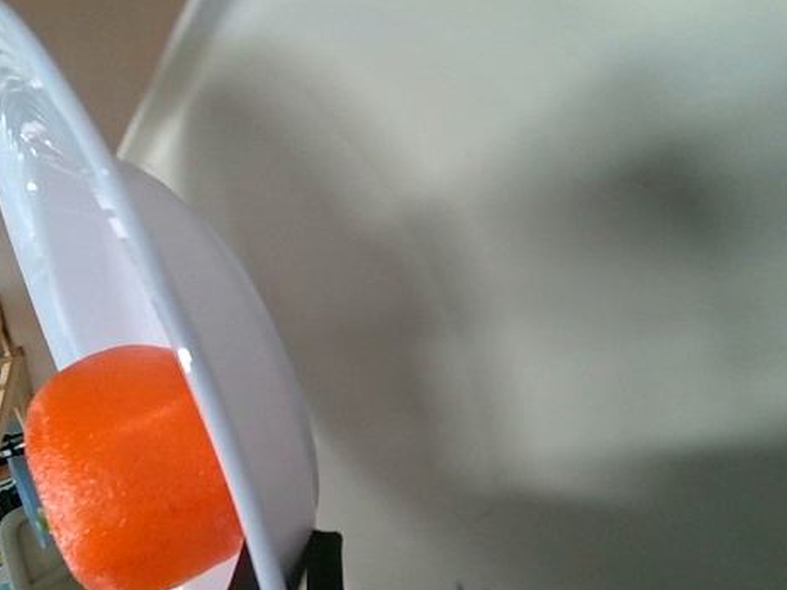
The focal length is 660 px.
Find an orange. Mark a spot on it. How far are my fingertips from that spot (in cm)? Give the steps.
Where the fingertips would meet: at (295, 565), depth ≈ 16.4 cm
Orange: at (128, 477), depth ≈ 15.1 cm
Forward = object depth − fingertip depth = 15.1 − 16.4 = -1.3 cm
Right of the fingertips ≈ -3.8 cm
Down from the fingertips ≈ -2.5 cm
Total distance = √(forward² + right² + down²) = √((-1.3)² + (-3.8)² + (-2.5)²) = 4.7 cm
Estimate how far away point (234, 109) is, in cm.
20.3
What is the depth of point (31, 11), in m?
0.368
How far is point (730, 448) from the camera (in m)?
0.109
